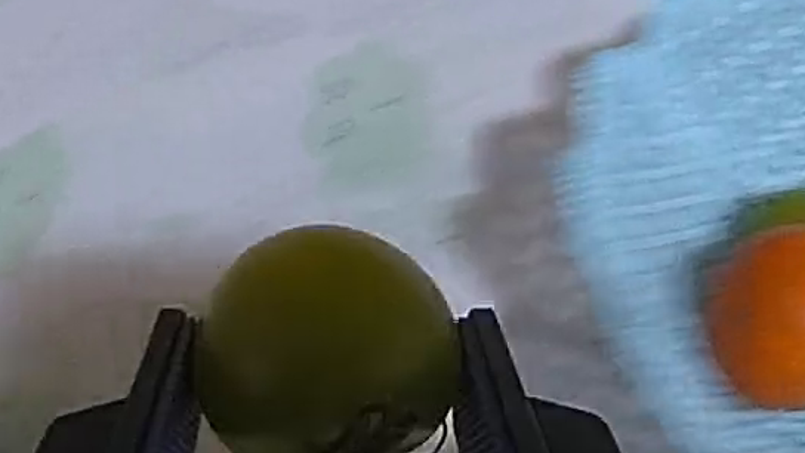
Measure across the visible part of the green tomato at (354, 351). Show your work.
Actual size ≈ 3.3 cm
Opposite edges: (226, 446), (438, 290)
Size in the image = √((438 − 226)² + (446 − 290)²) = 263 px
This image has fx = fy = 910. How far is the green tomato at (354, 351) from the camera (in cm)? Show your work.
Distance from the camera = focal length × actual size / size in the image = 910 × 3.3 / 263 = 11.4 cm
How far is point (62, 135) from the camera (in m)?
0.313
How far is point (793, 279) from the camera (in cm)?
15.8
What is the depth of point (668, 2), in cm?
21.9
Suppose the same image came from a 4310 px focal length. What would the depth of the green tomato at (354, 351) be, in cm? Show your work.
Distance from the camera = focal length × actual size / size in the image = 4310 × 3.3 / 263 = 54.1 cm
